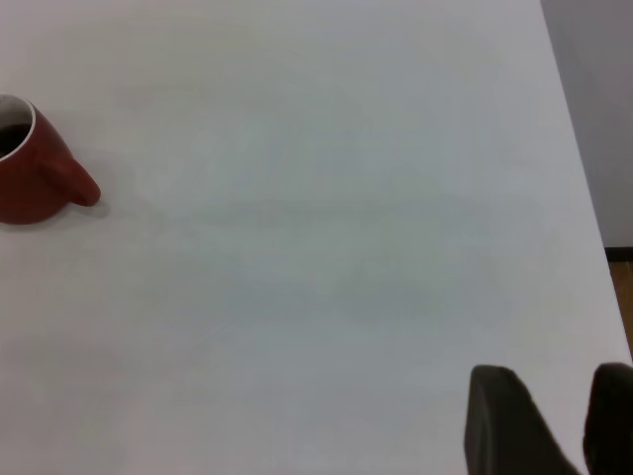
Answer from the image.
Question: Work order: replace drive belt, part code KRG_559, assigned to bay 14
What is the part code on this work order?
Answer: KRG_559

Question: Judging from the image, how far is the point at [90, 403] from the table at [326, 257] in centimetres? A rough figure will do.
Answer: 23 cm

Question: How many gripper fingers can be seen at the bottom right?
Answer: Two gripper fingers can be seen.

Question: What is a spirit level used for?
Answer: It is used to check whether a surface is perfectly horizontal or vertical.

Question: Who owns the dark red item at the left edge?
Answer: Can't tell from the photo.

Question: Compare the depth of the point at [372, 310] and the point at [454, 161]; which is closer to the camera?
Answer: the point at [372, 310]

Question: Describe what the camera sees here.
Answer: A pale, smooth tabletop with soft reflections fills most of the view. A dark red mug lies on its side at the left edge, partly cut off. The dark tips of a gripper show in the bottom right corner, and a strip of darker background is visible at the right.

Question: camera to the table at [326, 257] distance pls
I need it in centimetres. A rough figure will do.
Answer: 54 cm

